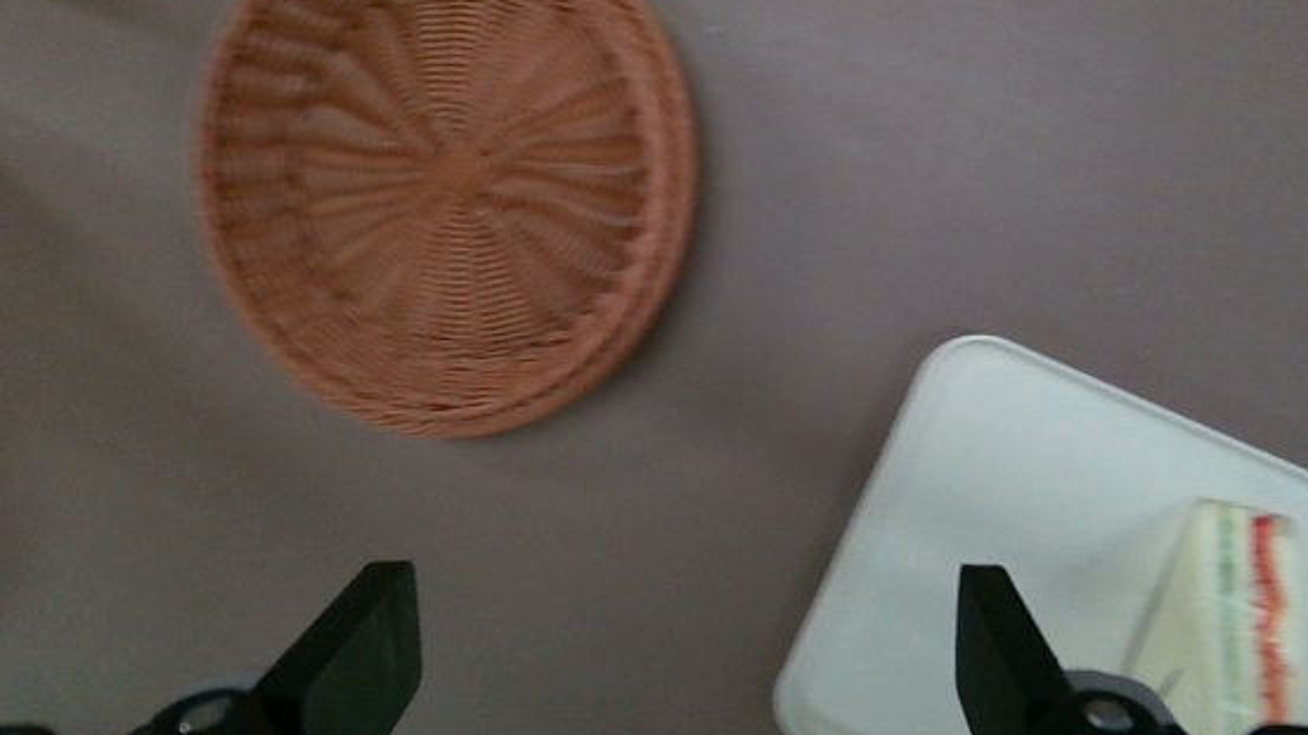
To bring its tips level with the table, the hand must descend 36.1 centimeters.
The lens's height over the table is 51.7 centimeters.
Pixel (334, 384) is 4.5 centimeters above the table.
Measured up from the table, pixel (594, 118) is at 1.6 centimeters.
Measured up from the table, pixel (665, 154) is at 4.2 centimeters.
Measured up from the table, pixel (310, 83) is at 1.8 centimeters.
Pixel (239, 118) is 3.9 centimeters above the table.
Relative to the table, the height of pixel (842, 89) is 0.0 centimeters.
